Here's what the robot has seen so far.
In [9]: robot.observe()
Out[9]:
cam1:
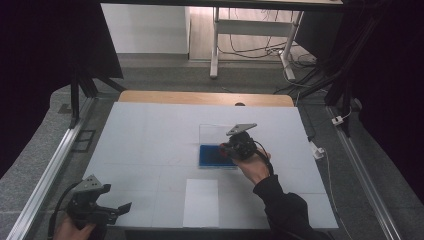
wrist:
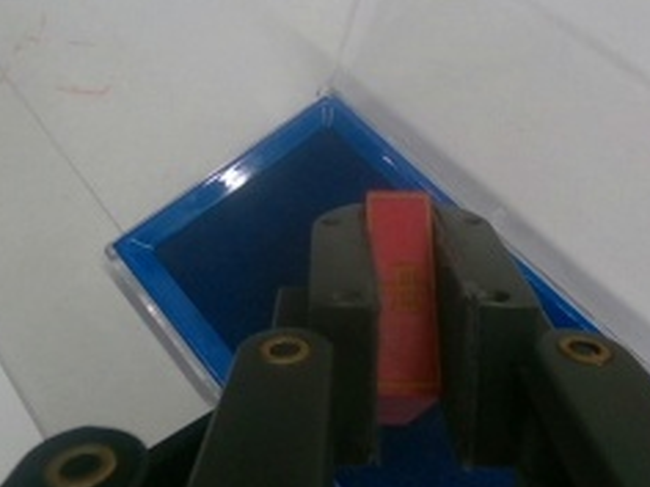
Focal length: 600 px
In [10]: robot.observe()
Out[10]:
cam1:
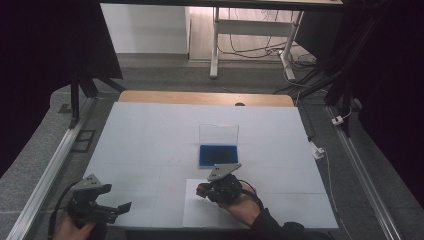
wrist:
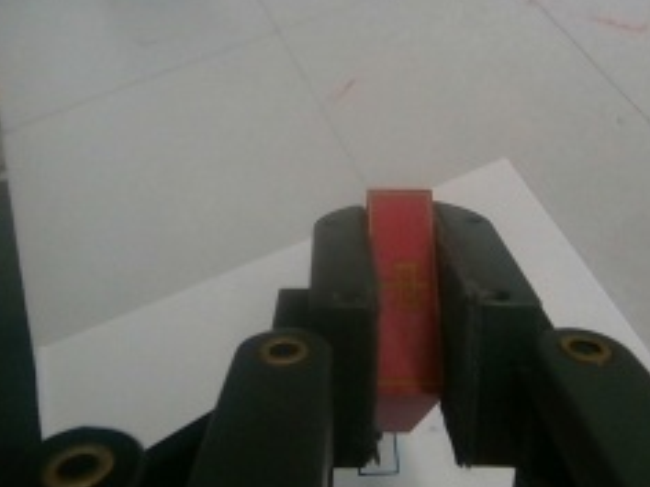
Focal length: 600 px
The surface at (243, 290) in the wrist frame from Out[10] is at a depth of 17.4 centimeters.
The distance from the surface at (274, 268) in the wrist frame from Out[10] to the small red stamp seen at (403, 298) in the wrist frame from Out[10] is 8.6 centimeters.
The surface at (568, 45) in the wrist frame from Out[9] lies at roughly 21.6 centimeters from the camera.
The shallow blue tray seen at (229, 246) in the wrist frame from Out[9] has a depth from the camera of 16.9 centimeters.
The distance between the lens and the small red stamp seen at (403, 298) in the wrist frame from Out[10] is 9.5 centimeters.
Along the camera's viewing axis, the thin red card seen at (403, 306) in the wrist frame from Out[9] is 9.5 centimeters out.
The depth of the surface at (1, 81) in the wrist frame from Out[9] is 22.1 centimeters.
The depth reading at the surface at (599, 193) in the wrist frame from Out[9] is 18.8 centimeters.
